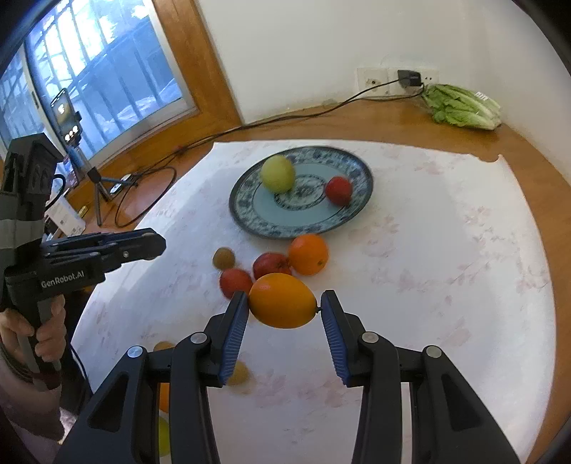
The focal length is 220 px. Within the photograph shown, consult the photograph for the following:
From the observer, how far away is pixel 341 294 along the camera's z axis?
0.579ft

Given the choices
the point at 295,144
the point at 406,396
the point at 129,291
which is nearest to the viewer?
the point at 406,396

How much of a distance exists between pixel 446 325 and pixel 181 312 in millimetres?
244

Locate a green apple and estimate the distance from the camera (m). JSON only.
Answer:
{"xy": [277, 174], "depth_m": 0.249}

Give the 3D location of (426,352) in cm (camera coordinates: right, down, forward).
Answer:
(5.4, 4.3, 6.3)

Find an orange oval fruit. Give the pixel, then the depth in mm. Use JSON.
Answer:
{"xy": [282, 301], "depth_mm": 109}

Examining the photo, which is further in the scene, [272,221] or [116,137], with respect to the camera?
[116,137]

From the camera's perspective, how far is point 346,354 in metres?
0.070

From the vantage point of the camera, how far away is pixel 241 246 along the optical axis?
23.8 centimetres

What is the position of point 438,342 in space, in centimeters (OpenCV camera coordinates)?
(11.6, 7.8, 12.4)

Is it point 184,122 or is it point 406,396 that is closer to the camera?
point 406,396

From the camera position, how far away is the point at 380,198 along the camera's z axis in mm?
233

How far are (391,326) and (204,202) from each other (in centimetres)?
29.1

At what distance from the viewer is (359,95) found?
47.4 centimetres

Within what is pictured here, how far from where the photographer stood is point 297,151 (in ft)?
1.019

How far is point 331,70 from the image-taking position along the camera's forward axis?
430 mm

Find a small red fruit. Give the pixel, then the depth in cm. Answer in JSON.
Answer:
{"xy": [338, 190], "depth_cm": 21.8}

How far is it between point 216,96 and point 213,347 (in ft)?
1.877

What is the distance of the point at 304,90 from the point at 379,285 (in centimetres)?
52.1

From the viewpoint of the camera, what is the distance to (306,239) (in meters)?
0.182
